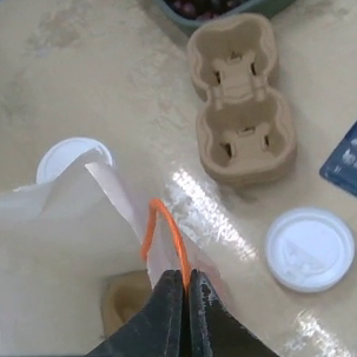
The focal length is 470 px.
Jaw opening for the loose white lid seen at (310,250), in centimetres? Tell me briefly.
It's about 9.3 cm across.
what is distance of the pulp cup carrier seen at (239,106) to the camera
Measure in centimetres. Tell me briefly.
I'd say 52.4 cm.
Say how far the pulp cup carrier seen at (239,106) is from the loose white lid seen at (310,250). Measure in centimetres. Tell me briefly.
Around 17.9 cm, point to point.
